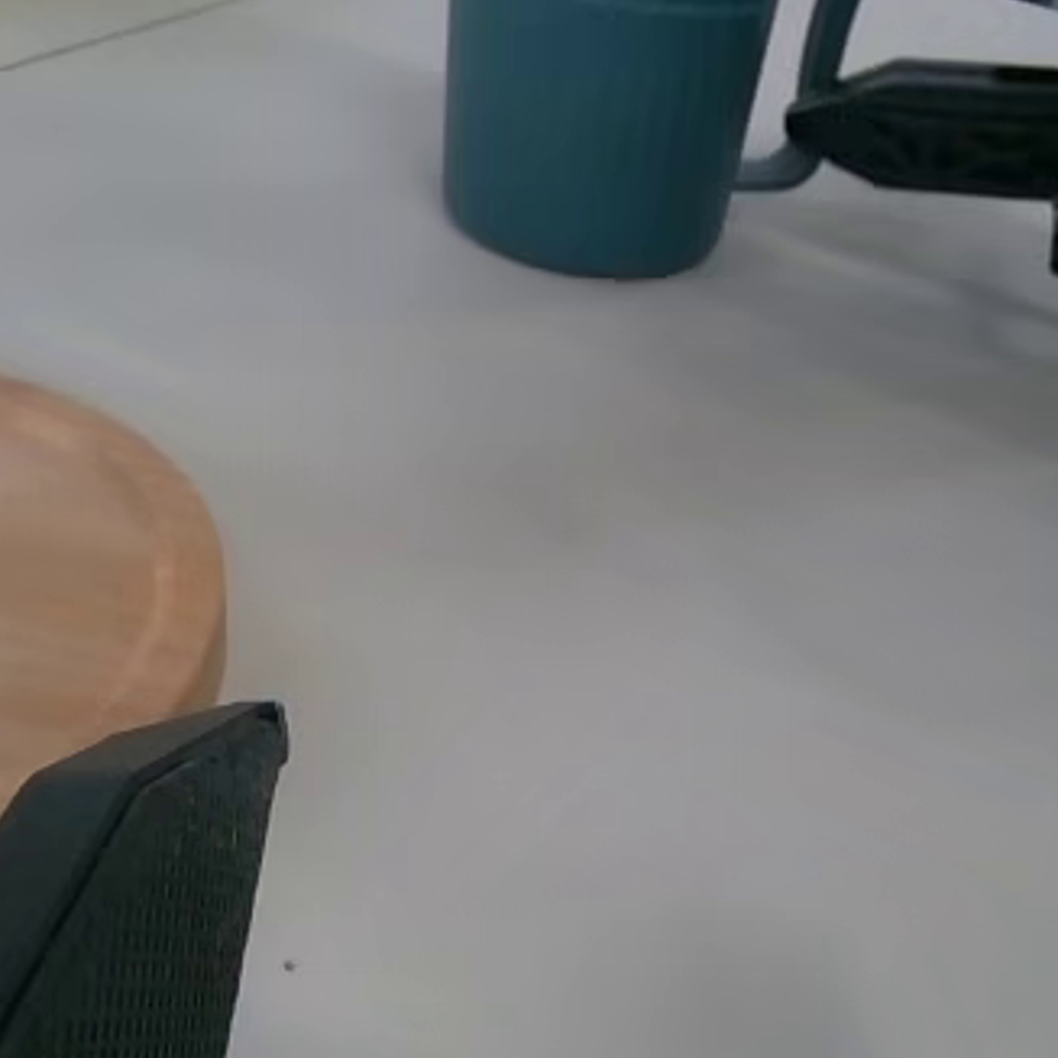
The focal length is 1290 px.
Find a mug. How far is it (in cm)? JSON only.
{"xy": [616, 50], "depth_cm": 26.8}
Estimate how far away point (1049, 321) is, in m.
0.335
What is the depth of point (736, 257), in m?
0.334
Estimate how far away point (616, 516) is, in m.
0.240
